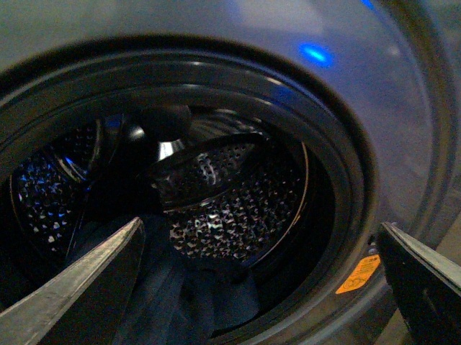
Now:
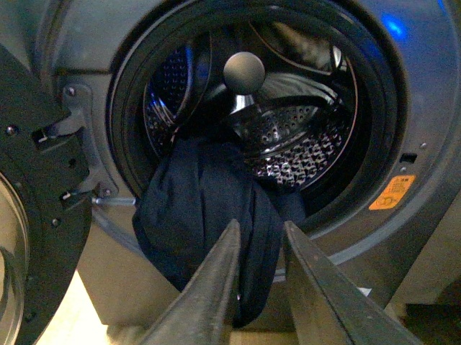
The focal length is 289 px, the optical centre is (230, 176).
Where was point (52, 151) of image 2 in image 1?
out of view
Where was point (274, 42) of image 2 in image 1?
hidden
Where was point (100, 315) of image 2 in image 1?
out of view
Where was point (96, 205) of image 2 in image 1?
out of view
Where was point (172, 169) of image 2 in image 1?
hidden
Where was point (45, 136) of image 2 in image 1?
out of view
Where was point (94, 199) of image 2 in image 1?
out of view
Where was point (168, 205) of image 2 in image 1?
out of view
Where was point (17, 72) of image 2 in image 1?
out of view
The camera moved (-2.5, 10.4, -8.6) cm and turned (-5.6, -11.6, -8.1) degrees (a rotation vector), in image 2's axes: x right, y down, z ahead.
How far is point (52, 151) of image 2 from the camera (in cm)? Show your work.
Match in image 1: out of view, so can't triangulate
Estimated depth ≈ 31.7 cm
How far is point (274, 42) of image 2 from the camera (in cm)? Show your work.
Match in image 1: hidden, so can't triangulate
Estimated depth ≈ 71.1 cm
